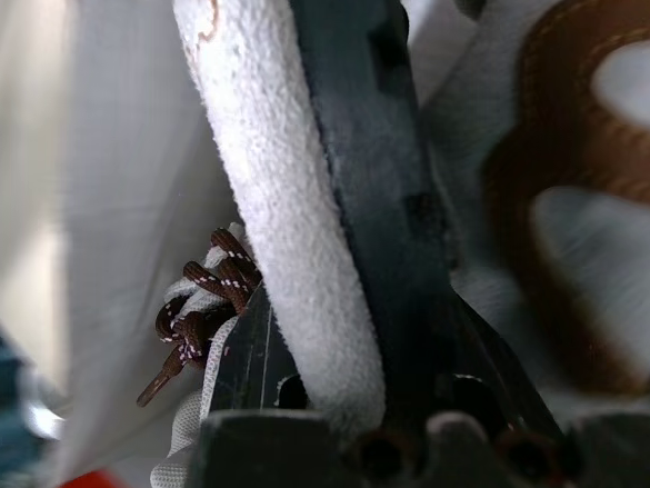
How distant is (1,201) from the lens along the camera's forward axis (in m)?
0.25

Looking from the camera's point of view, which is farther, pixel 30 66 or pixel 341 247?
pixel 30 66

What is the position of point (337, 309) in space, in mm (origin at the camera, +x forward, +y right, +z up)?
(58, 2, -9)

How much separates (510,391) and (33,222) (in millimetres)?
260

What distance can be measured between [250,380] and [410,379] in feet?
0.08

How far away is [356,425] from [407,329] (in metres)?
0.01

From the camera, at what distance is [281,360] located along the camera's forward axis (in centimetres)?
6.7

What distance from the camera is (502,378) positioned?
0.07 m

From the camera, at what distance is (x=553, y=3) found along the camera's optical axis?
95mm

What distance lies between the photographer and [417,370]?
6.4cm

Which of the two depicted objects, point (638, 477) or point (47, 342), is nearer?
point (638, 477)

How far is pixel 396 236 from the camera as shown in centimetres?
6.0

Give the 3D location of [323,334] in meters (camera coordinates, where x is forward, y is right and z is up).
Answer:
(0.058, 0.000, -0.012)

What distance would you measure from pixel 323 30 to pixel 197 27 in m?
0.02

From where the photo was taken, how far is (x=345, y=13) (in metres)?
0.06

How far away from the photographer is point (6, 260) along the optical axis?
25.8 cm

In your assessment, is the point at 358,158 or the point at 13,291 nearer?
the point at 358,158

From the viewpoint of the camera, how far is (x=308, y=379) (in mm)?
60

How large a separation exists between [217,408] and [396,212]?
3.8cm

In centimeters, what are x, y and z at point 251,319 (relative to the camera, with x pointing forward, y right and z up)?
(7.6, -1.3, -1.3)
